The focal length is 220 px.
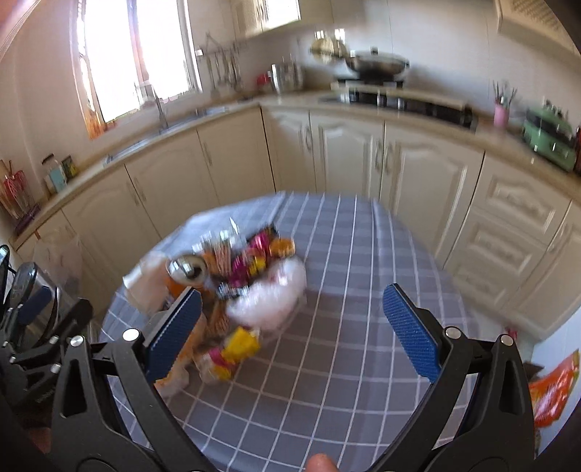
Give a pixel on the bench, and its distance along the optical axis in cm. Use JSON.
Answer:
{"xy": [345, 363], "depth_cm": 20.7}

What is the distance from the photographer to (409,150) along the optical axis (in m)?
0.74

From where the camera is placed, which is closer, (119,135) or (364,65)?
(364,65)

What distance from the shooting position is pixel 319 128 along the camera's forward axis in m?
1.02

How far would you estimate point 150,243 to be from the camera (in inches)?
43.83

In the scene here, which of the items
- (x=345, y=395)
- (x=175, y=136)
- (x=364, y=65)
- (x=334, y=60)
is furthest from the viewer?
(x=334, y=60)

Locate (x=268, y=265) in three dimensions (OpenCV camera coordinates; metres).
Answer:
(-0.031, 0.055, 0.296)

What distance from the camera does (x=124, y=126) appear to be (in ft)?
3.73

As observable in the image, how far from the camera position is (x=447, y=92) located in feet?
2.78

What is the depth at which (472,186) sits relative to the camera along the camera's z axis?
1.966ft

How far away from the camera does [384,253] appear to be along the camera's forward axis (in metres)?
0.32

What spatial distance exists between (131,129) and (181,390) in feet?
5.44

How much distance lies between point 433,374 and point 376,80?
1105mm

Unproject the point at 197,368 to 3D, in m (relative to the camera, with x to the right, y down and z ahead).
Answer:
(-0.115, 0.175, 0.214)

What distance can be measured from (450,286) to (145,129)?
1.79 meters

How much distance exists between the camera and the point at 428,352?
0.203ft

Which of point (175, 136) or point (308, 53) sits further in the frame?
point (308, 53)

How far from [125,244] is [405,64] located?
175.2cm
